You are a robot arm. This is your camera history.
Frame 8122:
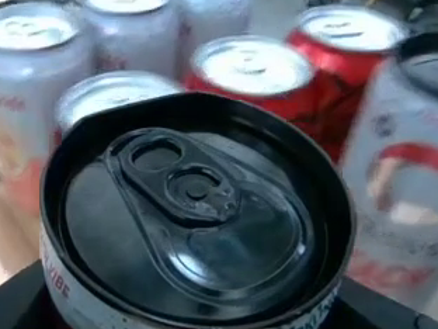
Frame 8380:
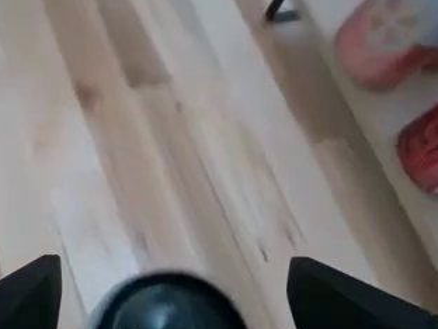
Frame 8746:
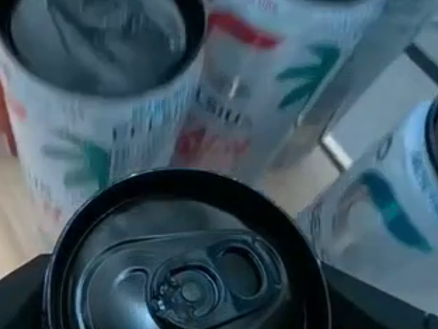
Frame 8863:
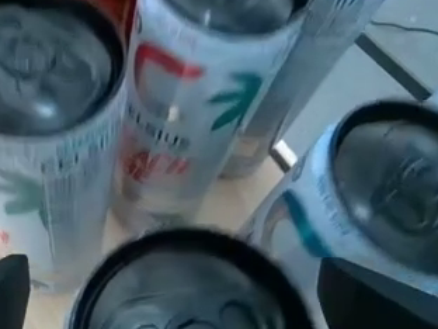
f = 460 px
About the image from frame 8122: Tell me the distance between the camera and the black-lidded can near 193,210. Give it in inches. 3.1 inches.
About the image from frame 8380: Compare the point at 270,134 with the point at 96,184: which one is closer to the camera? The point at 96,184.
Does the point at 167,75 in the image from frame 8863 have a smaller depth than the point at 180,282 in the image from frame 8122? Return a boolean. False
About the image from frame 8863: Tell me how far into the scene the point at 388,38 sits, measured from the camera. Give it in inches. 76.9 inches.
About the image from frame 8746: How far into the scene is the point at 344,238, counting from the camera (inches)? 5.8 inches.
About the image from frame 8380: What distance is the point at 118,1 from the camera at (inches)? 15.8 inches.
